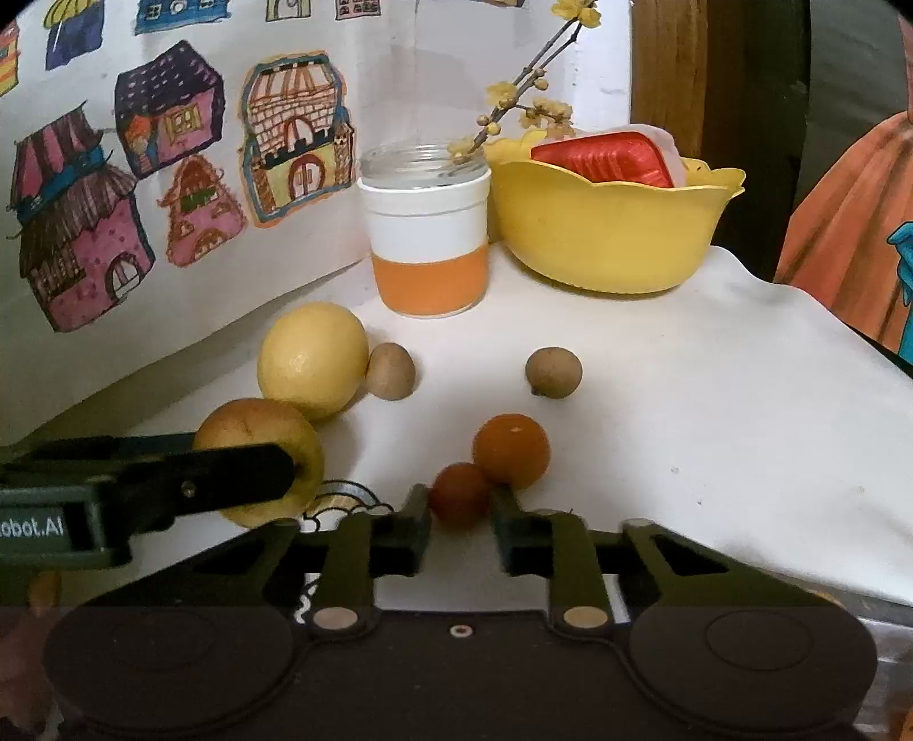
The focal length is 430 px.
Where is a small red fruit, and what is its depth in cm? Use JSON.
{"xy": [460, 493], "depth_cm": 15.6}
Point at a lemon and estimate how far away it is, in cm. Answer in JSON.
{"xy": [312, 359], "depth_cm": 18.4}
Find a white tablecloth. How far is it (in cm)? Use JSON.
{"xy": [714, 387], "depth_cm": 22.1}
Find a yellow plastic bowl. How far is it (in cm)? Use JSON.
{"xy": [613, 228], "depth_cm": 23.4}
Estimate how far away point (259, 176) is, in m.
0.201
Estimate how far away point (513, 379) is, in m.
0.234
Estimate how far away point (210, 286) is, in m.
0.208
